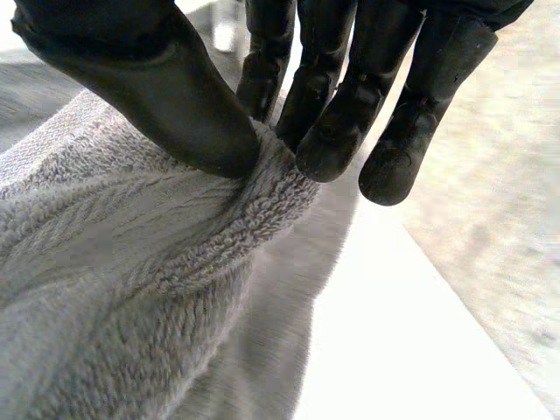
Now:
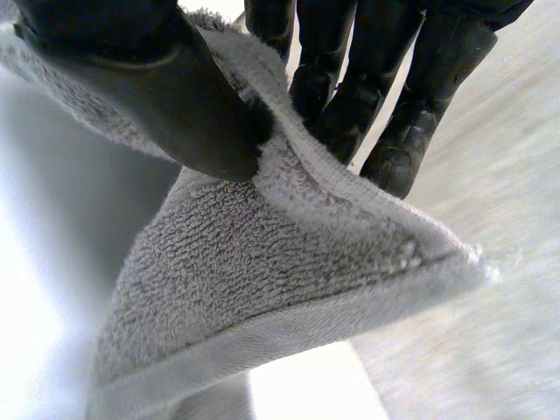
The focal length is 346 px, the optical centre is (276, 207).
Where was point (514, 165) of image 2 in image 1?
out of view
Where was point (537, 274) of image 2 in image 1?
out of view
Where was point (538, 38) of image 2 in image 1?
out of view
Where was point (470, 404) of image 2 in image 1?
out of view
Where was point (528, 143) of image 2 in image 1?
out of view
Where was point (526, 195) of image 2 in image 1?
out of view
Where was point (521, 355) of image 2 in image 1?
out of view
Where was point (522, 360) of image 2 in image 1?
out of view
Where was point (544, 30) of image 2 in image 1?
out of view
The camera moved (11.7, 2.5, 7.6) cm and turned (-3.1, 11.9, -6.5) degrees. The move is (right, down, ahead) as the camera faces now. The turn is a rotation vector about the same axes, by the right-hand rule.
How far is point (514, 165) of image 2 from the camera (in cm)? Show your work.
Match in image 1: out of view, so can't triangulate
Estimated depth ≈ 49.9 cm
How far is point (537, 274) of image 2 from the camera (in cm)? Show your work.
Match in image 1: out of view, so can't triangulate
Estimated depth ≈ 46.2 cm
